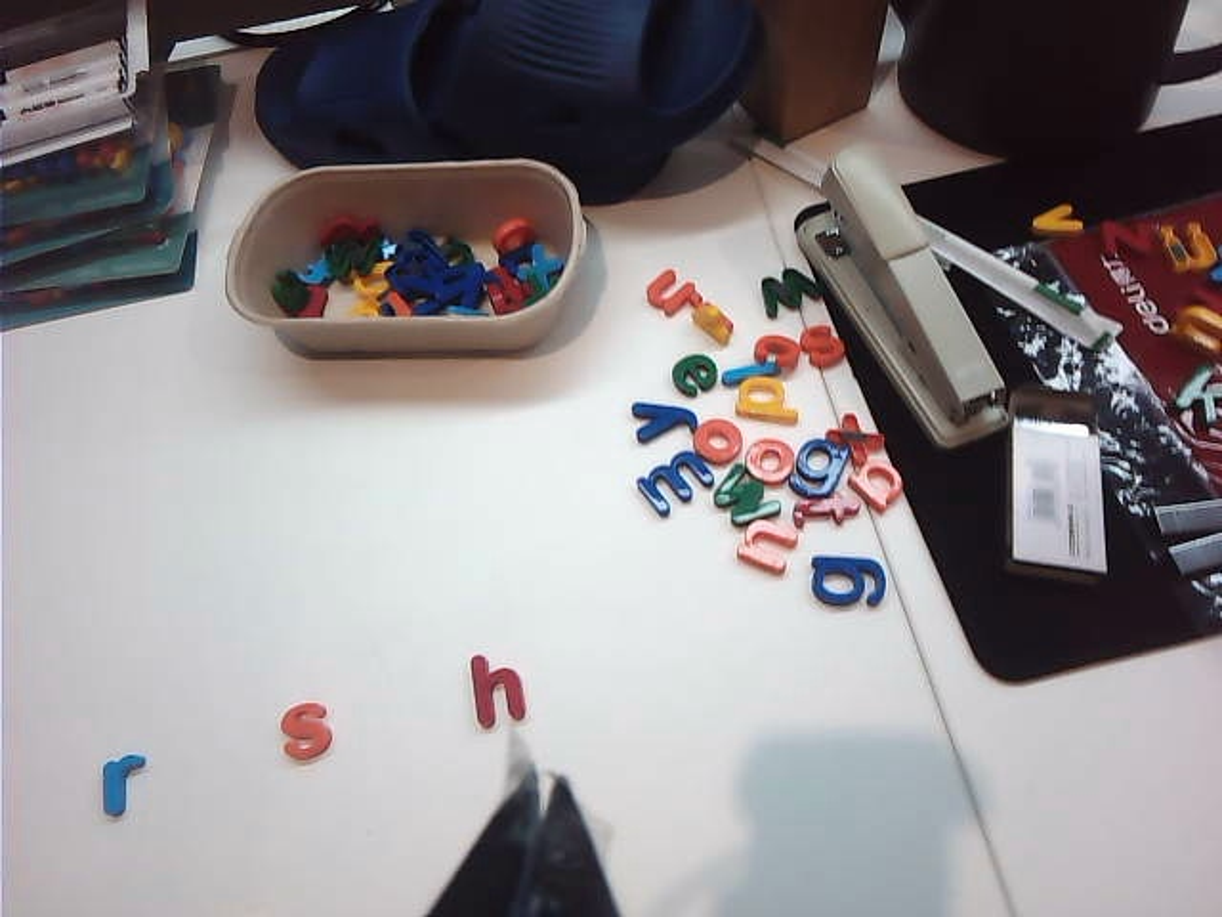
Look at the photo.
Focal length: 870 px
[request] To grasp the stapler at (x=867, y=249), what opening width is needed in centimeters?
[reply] about 5.3 cm
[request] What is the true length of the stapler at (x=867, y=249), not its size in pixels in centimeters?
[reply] about 15.3 cm
